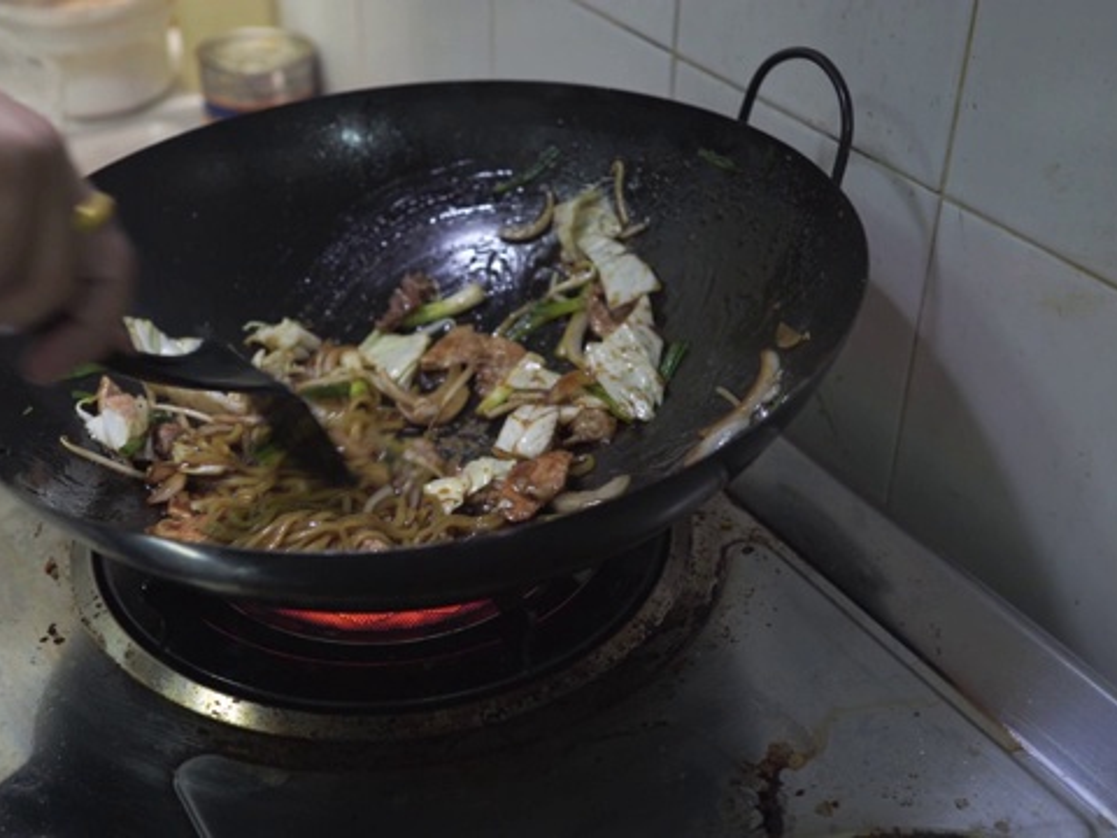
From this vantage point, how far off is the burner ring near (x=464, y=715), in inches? 30.1 inches
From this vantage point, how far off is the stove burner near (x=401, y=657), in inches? 30.8 inches
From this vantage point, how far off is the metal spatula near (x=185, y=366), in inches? 31.4 inches
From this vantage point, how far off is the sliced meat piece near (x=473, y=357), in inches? 34.9 inches
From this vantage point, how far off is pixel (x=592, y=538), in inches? 26.7 inches
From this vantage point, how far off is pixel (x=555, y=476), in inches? 31.5 inches
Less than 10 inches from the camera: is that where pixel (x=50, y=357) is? No
